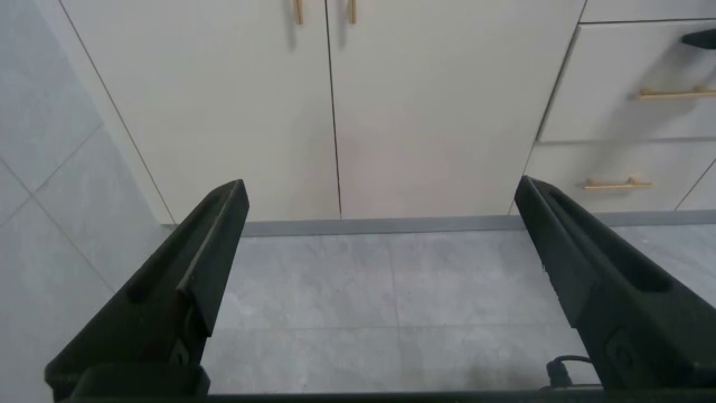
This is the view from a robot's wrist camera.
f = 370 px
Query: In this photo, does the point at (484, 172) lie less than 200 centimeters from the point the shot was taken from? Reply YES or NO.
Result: YES
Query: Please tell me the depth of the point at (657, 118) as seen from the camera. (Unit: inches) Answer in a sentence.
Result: Along the camera's viewing axis, the point at (657, 118) is 28.6 inches out.
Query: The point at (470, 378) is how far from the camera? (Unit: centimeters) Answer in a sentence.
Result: The point at (470, 378) lies at roughly 75.6 centimeters from the camera.
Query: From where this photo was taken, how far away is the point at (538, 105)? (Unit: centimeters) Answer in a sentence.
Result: The point at (538, 105) has a depth from the camera of 70.2 centimeters.
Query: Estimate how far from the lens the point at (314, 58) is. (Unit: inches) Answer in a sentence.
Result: The point at (314, 58) appears at a camera distance of 25.0 inches.
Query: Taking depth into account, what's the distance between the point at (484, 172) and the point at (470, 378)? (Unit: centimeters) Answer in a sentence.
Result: The direct distance between the point at (484, 172) and the point at (470, 378) works out to 44.5 centimeters.
